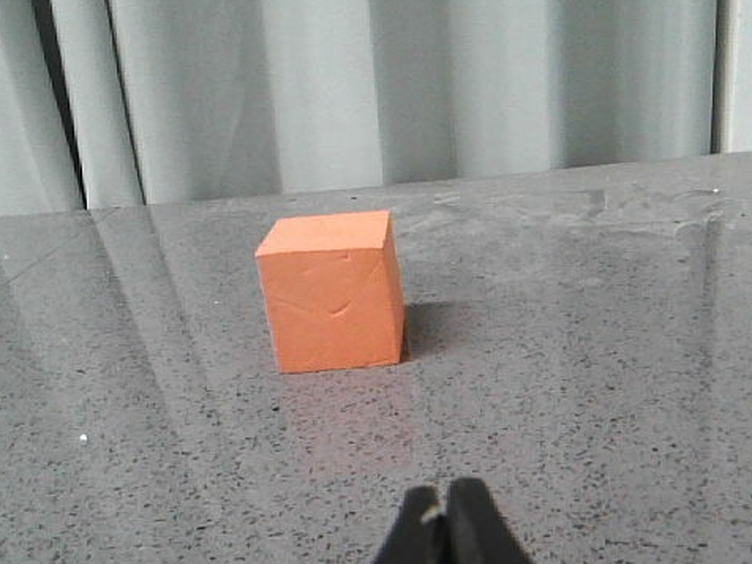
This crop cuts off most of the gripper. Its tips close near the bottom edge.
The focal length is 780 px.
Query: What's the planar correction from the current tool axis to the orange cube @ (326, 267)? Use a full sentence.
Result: In the tool frame, pointing the fingers straight at the orange cube @ (326, 267) calls for a shift of 5.8 cm left and 2.8 cm down.
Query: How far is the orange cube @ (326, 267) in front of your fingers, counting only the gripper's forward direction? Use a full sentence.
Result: Along the gripper's pointing direction, the orange cube @ (326, 267) lies ahead of the fingertips by 24.8 cm.
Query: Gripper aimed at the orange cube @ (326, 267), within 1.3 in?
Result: no
